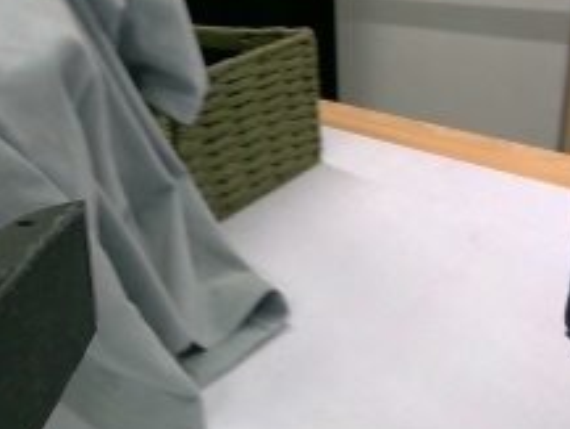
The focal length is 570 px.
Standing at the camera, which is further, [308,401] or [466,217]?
[466,217]

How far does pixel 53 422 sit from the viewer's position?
0.965ft

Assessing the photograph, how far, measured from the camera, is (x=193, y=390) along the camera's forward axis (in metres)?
0.272

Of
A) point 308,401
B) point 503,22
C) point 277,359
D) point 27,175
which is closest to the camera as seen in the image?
point 27,175

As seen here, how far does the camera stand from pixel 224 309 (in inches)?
13.35

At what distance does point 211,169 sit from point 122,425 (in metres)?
0.199

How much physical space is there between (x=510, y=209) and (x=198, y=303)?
23.6cm

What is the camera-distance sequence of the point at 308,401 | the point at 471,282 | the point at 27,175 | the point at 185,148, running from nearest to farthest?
1. the point at 27,175
2. the point at 308,401
3. the point at 471,282
4. the point at 185,148

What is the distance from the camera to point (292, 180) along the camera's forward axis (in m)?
0.491

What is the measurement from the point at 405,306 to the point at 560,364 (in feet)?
0.284

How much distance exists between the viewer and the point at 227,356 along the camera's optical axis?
0.320 meters

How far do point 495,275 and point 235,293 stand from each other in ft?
0.528

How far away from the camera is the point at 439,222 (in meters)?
0.412

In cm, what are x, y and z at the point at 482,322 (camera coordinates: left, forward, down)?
(-11.0, 32.3, 6.0)

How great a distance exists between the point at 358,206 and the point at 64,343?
370 mm

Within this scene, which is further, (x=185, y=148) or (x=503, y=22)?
(x=503, y=22)

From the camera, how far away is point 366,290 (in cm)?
35.7

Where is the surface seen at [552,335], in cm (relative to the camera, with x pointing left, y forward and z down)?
(-14.3, 30.8, 6.5)

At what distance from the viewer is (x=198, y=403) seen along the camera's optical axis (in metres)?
0.278

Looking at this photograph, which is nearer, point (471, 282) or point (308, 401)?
point (308, 401)

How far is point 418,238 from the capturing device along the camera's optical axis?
0.398 metres

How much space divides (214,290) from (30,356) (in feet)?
0.901

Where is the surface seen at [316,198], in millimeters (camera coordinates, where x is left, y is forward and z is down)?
(-25, 460, -13)
